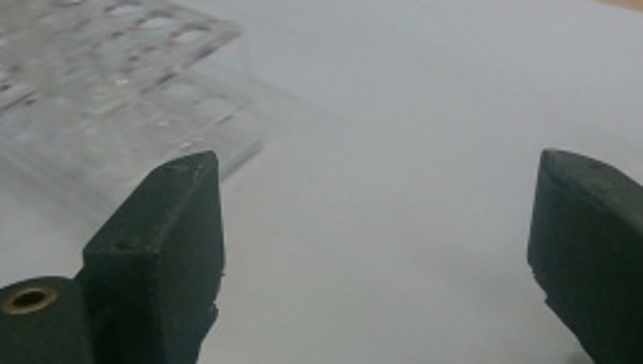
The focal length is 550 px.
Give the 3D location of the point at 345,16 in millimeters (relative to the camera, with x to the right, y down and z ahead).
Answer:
(17, -118, 391)

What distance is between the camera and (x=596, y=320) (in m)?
0.083

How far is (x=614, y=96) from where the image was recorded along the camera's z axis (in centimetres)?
30.7

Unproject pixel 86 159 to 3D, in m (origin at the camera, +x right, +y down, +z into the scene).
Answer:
(-0.113, -0.011, 0.267)

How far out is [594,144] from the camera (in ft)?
0.917

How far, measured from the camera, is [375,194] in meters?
0.264

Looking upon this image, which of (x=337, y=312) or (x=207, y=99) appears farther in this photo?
(x=207, y=99)

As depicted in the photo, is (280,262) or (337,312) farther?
(280,262)

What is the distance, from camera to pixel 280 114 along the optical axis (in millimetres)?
314

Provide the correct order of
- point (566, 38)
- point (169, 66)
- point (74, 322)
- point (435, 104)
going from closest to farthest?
point (74, 322)
point (169, 66)
point (435, 104)
point (566, 38)

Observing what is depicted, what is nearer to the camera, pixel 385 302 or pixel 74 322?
pixel 74 322

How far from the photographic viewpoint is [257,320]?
218 millimetres

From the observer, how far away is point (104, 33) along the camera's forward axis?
252 mm

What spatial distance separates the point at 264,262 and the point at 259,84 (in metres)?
0.137

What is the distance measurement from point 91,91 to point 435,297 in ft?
0.526

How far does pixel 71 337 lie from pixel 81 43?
0.704 feet

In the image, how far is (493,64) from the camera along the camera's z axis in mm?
337

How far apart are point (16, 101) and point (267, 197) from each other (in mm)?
155

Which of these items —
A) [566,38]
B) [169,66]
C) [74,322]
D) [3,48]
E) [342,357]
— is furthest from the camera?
[566,38]

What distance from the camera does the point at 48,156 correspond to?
298 millimetres

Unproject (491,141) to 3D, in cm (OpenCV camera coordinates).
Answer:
(9.0, -2.1, 28.7)

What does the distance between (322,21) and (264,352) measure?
0.256 meters

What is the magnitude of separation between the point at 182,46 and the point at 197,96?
4.3 cm
